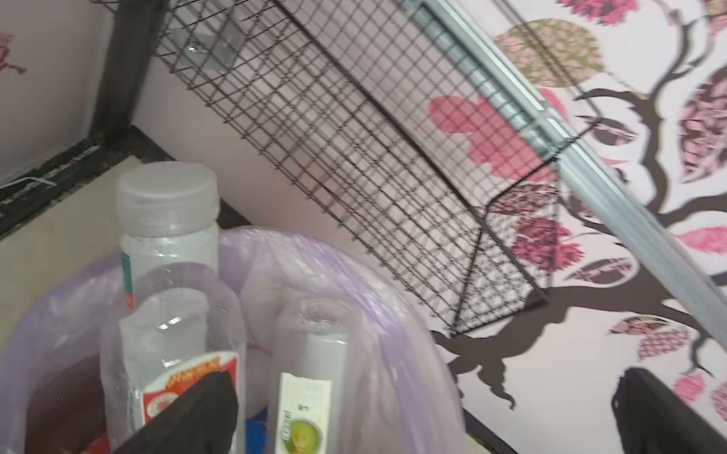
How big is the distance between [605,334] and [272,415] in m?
0.425

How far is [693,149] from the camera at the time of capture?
0.310 m

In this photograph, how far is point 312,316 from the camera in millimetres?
325

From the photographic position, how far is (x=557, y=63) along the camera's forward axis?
0.314 meters

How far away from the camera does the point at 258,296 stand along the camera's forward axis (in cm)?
33.5

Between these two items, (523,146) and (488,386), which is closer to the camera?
(523,146)

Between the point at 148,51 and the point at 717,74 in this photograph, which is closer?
the point at 717,74

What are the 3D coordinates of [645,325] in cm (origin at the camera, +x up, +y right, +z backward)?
(-11.3, 34.7, -47.0)

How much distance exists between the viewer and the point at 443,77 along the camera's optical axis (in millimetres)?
370

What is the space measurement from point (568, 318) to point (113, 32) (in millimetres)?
618

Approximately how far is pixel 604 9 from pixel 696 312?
0.292 m

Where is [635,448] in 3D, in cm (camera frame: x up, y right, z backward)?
(-4.5, 5.9, -8.7)

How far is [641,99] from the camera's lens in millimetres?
303

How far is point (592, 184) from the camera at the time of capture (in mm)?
333

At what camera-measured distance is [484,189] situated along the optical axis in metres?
0.438

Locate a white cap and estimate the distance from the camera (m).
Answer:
(169, 222), 0.195 m

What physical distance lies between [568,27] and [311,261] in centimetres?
26.5
